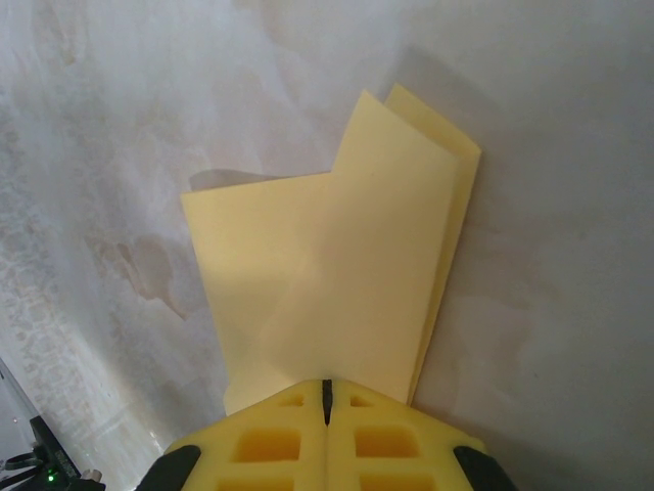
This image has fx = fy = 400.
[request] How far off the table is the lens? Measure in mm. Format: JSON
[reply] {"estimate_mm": 59}
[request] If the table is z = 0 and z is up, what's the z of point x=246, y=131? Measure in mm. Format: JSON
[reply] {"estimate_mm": 0}
